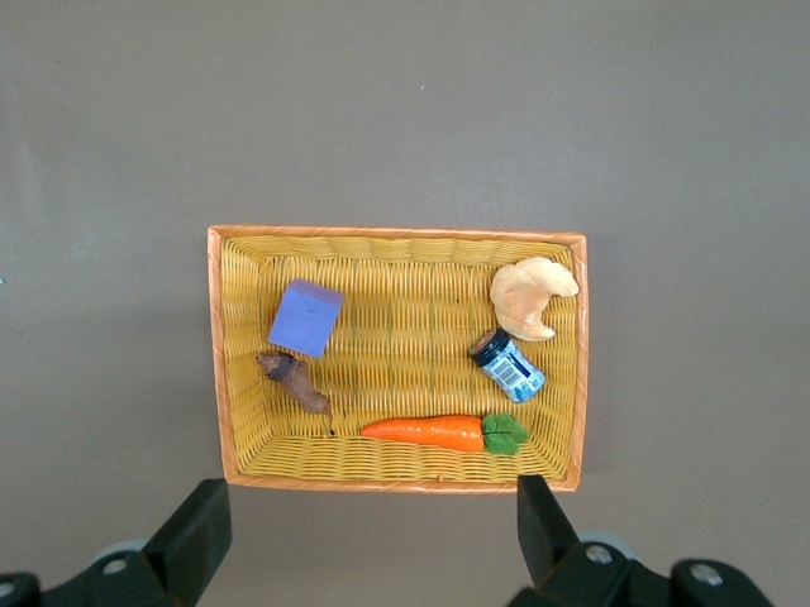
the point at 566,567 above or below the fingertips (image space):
Below.
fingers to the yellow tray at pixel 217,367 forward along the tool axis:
35.0 centimeters.
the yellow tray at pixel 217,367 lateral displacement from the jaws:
18.7 centimeters to the left.
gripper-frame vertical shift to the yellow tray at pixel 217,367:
4.6 centimeters down.
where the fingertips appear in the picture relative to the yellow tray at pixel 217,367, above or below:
Below.
